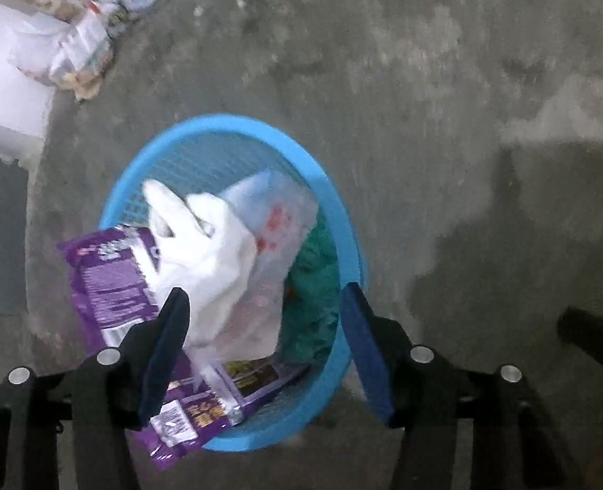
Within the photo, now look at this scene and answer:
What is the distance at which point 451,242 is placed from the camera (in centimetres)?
35.2

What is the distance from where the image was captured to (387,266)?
38.1 cm

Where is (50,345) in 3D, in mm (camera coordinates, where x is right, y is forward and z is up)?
(-737, 733, -327)

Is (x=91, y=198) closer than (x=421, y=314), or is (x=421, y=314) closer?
(x=421, y=314)

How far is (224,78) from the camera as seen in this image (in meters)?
0.507

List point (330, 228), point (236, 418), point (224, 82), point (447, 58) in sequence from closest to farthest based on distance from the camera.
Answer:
point (330, 228), point (236, 418), point (447, 58), point (224, 82)

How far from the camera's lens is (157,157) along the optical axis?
0.252 meters

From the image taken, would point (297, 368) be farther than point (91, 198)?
No

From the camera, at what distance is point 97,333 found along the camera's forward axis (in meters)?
0.205

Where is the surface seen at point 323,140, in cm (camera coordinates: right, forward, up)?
(3.1, 42.4, 13.9)

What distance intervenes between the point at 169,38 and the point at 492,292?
785 millimetres

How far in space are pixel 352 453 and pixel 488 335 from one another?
9.27 inches

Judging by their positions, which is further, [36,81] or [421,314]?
[36,81]

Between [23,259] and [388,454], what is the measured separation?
122.5 centimetres

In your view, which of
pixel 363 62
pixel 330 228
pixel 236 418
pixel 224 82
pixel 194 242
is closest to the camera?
pixel 330 228

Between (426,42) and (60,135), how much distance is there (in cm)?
104.5

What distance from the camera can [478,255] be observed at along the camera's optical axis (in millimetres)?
337

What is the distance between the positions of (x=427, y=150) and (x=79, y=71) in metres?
0.943

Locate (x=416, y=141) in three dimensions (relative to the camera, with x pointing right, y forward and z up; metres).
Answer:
(0.145, 0.372, 0.124)

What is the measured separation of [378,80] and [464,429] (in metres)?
0.470

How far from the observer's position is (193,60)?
0.547m

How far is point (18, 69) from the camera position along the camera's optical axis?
728 millimetres

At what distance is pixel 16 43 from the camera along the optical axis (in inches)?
25.21
